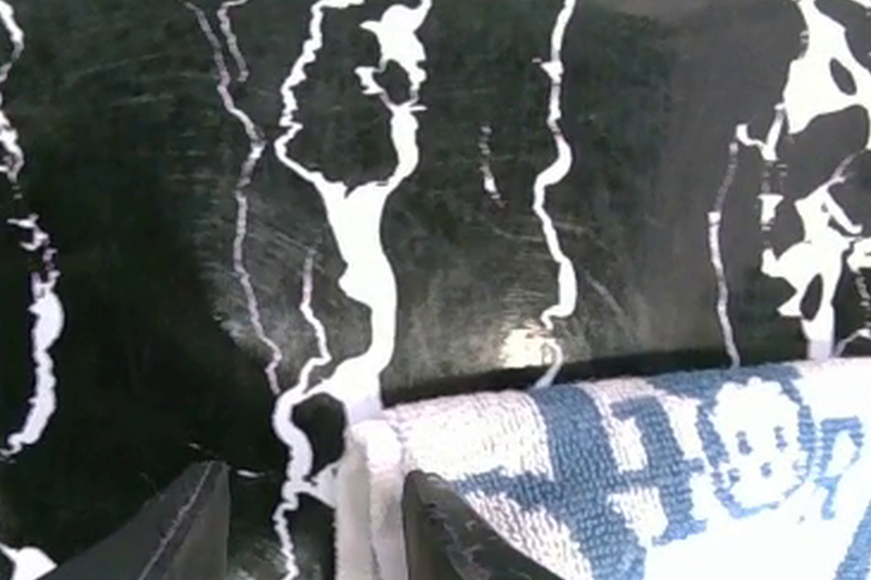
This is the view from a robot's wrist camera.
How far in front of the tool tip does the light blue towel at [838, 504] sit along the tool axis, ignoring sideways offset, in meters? Projected onto the approach axis, the distance from the fingertips to the light blue towel at [838, 504] comes to 0.017 meters.
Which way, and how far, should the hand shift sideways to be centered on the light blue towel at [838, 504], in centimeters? The left/right gap between the gripper fingers and the light blue towel at [838, 504] measures 10.3 centimeters to the right.
